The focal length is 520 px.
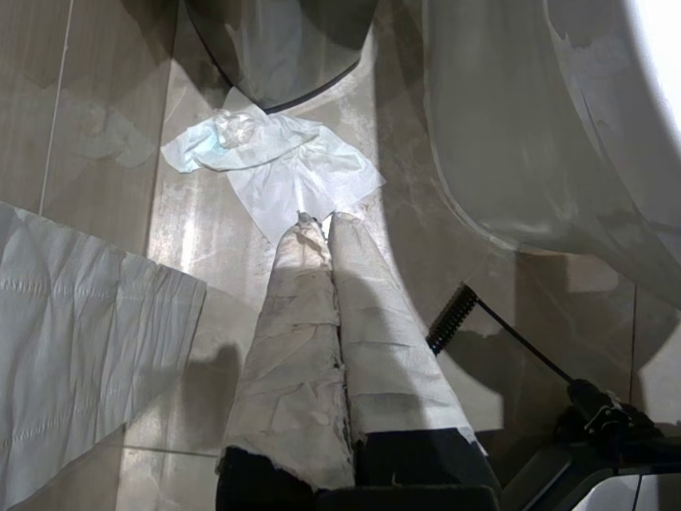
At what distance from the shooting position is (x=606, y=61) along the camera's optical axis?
0.278 metres

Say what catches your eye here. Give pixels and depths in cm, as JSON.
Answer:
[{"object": "floor", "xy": [203, 219], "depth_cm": 64.3}]

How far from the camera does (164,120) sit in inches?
25.76

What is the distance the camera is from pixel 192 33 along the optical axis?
0.670m

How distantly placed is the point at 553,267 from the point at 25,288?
65.8 cm

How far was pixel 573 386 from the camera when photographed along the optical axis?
1.841ft

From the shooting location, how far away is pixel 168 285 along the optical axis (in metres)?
0.373

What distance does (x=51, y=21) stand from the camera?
0.346 m

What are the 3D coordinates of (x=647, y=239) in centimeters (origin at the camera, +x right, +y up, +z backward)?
(16.7, 0.8, -30.3)

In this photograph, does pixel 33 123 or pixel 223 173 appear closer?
pixel 33 123

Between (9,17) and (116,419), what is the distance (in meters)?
0.257

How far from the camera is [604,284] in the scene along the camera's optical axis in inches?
27.84

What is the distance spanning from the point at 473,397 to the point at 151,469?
16.15 inches

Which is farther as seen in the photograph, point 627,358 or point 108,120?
point 627,358

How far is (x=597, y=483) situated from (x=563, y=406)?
0.288 metres

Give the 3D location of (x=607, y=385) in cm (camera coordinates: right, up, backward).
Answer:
(33.5, -16.5, -69.2)

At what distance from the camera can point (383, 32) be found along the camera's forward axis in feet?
2.308

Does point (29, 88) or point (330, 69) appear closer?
point (29, 88)
